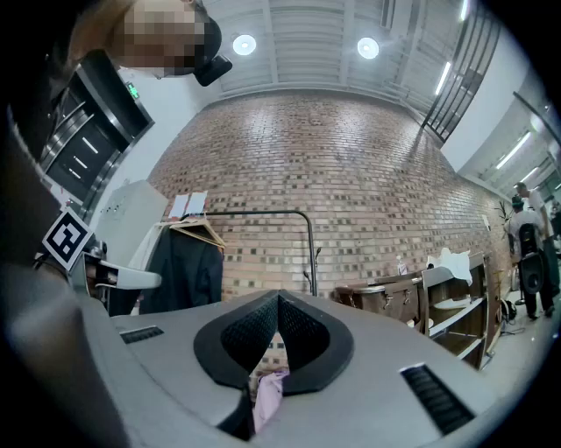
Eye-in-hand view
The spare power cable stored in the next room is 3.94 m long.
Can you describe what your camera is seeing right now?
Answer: A fisheye view past a gripper with dark textured fingers shows a room with a large brick wall, a dark garment hanging on a rail, brown wooden furniture on the right and people at the edges.
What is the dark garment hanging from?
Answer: A hanger on the rail
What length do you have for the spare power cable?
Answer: 3.94 m
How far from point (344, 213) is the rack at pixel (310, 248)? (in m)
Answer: 0.55 meters.
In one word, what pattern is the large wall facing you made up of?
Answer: Brick
